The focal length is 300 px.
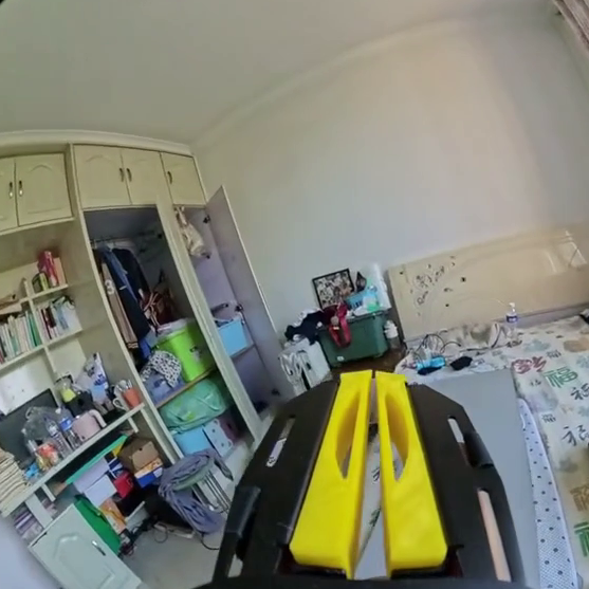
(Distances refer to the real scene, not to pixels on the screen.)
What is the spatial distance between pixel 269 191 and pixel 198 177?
106.6cm

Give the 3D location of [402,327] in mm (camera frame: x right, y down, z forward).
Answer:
(1020, 287, 2722)

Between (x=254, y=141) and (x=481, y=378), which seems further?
(x=254, y=141)

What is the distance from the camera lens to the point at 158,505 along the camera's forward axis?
2.241 m

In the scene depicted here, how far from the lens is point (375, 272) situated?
2840 millimetres

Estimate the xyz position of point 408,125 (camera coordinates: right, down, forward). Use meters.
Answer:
(0.951, -1.675, 2.575)

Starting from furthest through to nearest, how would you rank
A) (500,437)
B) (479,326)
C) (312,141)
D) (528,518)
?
(312,141), (479,326), (500,437), (528,518)

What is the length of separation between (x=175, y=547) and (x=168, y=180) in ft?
11.832

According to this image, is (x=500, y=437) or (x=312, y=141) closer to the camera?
(x=500, y=437)

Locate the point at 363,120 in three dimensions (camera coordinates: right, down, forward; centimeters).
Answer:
(56.0, -176.3, 276.6)

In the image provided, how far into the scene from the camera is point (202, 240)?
3647 millimetres

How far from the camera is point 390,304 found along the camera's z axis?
2808mm

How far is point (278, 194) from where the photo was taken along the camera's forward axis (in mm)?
3294

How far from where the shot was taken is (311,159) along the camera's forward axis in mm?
3075

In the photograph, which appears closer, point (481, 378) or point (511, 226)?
point (481, 378)

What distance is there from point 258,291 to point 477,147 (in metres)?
2.648

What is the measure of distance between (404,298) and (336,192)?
1.258 metres

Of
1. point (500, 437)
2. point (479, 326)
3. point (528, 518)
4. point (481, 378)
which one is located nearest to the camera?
point (528, 518)

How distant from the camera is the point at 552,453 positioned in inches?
28.26

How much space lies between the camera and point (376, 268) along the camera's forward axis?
9.415 feet

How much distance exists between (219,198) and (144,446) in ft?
8.837

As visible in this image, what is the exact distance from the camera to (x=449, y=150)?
2.435 m

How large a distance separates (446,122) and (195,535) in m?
4.248
